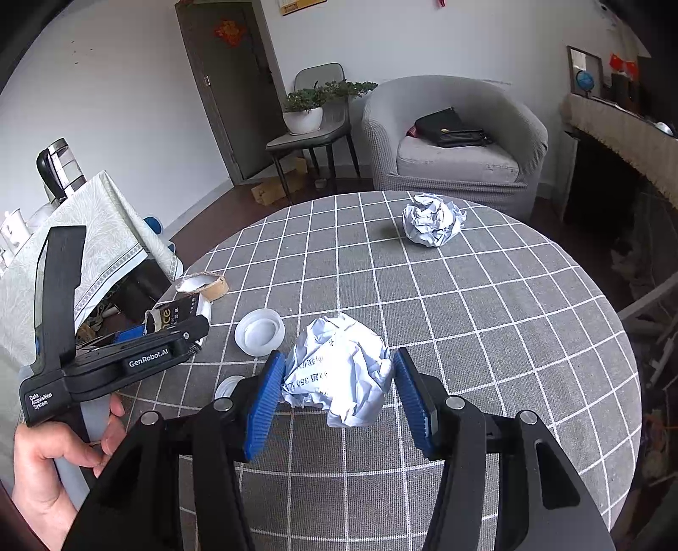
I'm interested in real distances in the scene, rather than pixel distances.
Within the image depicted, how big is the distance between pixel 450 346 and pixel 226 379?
157 millimetres

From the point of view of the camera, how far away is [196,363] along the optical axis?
7.54 inches

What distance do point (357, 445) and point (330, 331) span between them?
0.07m

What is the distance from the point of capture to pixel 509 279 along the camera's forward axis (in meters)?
0.19

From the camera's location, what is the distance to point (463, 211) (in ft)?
0.88

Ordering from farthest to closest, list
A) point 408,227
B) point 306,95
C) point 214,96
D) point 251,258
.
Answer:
point 214,96 → point 306,95 → point 251,258 → point 408,227

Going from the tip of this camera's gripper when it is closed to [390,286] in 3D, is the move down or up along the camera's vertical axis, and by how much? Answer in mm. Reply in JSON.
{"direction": "up", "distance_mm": 36}

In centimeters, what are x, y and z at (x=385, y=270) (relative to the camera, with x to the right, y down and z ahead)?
(4.1, -1.3, 22.5)

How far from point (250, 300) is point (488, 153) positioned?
102.1 cm

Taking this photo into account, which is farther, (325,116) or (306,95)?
(325,116)

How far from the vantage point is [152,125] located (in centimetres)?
131.9

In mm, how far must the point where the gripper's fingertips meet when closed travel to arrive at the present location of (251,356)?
92

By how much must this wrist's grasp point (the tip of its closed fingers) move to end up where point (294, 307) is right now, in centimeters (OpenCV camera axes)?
(-3.8, -1.8, 8.7)

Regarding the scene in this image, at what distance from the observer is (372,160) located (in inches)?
34.96

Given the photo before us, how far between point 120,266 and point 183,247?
1164 mm

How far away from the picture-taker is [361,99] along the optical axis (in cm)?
121.8

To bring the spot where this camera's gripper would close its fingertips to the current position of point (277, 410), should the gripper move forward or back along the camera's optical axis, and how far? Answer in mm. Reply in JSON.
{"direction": "forward", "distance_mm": 23}

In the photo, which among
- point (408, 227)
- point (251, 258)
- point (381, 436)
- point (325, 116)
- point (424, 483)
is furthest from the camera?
point (325, 116)

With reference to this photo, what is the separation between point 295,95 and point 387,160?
66.9cm

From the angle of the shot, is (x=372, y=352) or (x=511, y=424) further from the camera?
(x=372, y=352)

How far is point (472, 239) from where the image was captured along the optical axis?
0.23m

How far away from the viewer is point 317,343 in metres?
0.12

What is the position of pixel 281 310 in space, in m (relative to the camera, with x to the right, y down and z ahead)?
(-0.048, 0.021, 0.217)

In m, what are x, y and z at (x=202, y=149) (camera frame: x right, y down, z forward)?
(-1.179, -1.182, 1.817)

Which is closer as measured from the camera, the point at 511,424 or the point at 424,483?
the point at 511,424

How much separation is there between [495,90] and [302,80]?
1.12m

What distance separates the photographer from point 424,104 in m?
1.03
